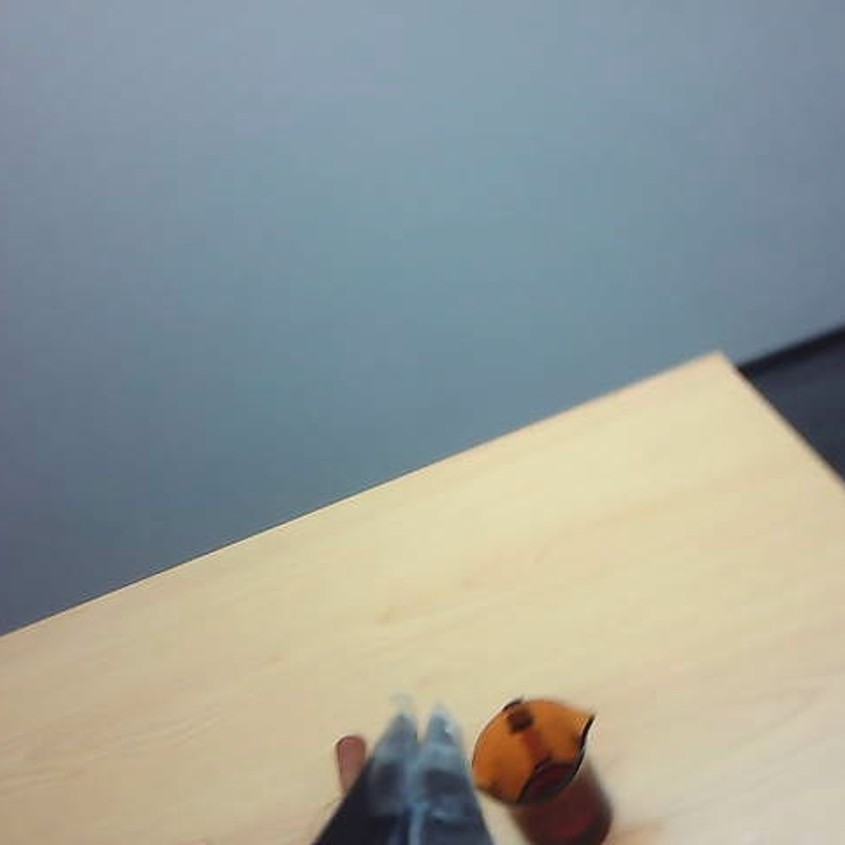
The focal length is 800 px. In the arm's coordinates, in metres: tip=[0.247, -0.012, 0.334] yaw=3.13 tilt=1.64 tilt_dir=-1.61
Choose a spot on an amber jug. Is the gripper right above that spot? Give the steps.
Amber jug: pixel (539, 768)
Spot straight below the gripper: below the image
Gap right in the image ~ -0.084 m
Gap up in the image ~ 0.235 m
Image right, in the arm's axes = (cos(yaw), sin(yaw)) = (cos(3.13), sin(3.13)) = (-1.000, 0.012)
Image up, in the arm's axes = (-sin(yaw), cos(yaw)) = (-0.012, -1.000)
Move = gap right * image right + gap up * image up = -0.084 * (-1.000, 0.012) + 0.235 * (-0.012, -1.000) = (0.081, -0.236) m
Target = tip + move = (0.247, -0.012) + (0.081, -0.236) = (0.328, -0.248) m
Distance to move = sqrt(0.081**2 + (-0.236)**2) = 0.250 m
Lined up (within 0.02 m)? 0.250 >= 0.02, so no
